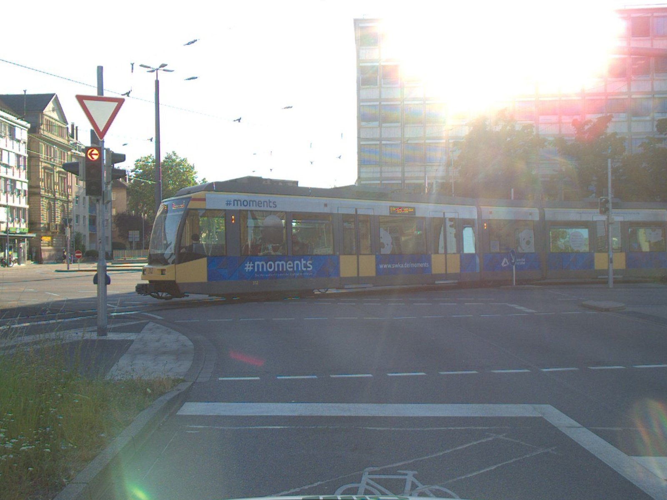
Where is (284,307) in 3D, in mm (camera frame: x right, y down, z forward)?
(-1276, 1429, 17554)

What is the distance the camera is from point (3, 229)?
244 feet

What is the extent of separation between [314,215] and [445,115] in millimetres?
34416

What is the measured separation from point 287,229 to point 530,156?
31748 millimetres

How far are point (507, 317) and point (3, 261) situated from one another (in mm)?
68598

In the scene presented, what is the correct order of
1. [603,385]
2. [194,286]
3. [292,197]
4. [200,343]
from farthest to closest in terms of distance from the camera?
1. [292,197]
2. [194,286]
3. [200,343]
4. [603,385]

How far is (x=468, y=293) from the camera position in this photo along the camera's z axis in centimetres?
2233

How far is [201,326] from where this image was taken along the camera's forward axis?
13.4 m

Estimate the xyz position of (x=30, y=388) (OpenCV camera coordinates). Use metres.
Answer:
(-2.30, 1.00, 5.08)

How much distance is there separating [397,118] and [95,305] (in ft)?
133

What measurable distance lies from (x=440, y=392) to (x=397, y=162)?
4876 centimetres

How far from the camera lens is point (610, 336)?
1200 centimetres

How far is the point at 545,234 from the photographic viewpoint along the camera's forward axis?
27.2 meters

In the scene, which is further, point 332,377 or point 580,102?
point 580,102

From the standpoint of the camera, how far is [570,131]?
54538 millimetres

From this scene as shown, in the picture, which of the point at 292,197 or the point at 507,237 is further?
the point at 507,237

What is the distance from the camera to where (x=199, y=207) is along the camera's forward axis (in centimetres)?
1823

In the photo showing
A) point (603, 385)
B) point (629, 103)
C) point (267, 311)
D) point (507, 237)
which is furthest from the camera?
point (629, 103)

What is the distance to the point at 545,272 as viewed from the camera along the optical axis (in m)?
27.2

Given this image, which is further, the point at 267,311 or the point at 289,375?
the point at 267,311

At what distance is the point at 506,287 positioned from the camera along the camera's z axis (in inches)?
959

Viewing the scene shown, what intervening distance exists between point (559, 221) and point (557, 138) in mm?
26212

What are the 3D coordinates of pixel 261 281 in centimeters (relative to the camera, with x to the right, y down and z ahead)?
(-207, 87, 1922)
